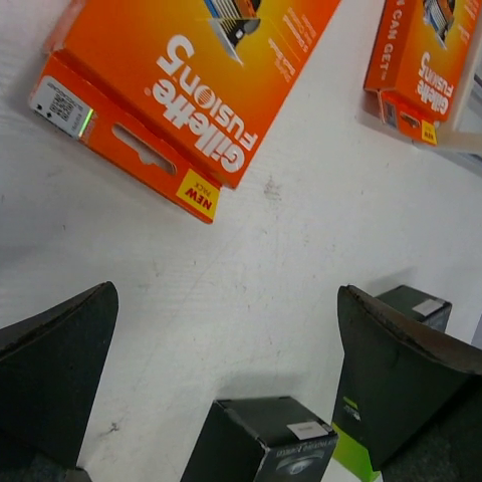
[request] Left/right offset of the orange pack near column 191, row 77 with respect to the end effector? Reply in plain English.
[reply] Maybe 18 mm left.
[request] What's the approach distance from the fingertips to the orange pack near column 191, row 77? Reply in plain English.
[reply] About 79 mm, forward only.
